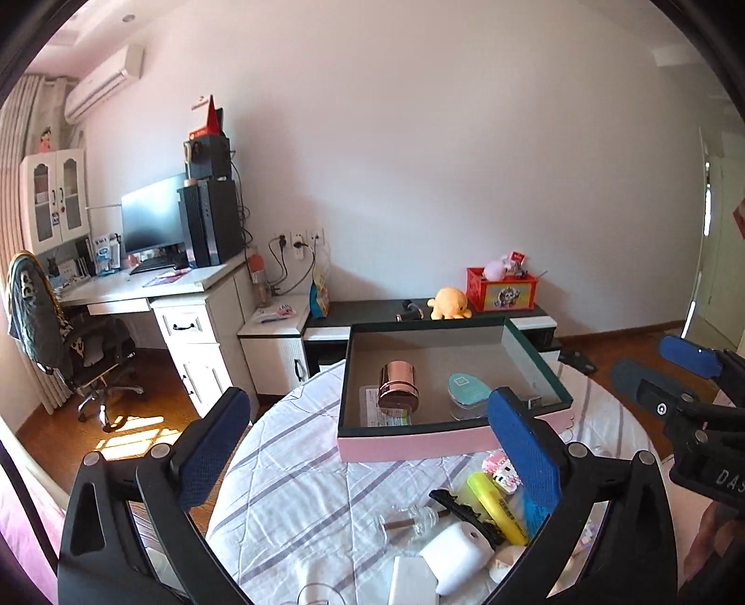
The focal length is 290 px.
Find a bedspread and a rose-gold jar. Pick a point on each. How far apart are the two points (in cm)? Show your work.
Bedspread: at (298, 479), depth ≈ 26.2 cm
Rose-gold jar: at (398, 383), depth ≈ 30.2 cm
Gap across the image ≈ 14.9 cm
Depth gap = 30.2 - 26.2 = 4.0 cm
Straight-line distance = √(gap across the image² + depth gap²) = √(14.9² + 4.0²) = 15.4 cm
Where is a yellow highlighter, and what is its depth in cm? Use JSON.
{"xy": [496, 504], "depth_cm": 20.2}
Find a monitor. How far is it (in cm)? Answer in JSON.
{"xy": [154, 218], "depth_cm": 114.8}
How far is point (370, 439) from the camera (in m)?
0.271
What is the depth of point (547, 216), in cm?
129.0
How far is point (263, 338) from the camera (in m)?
1.154
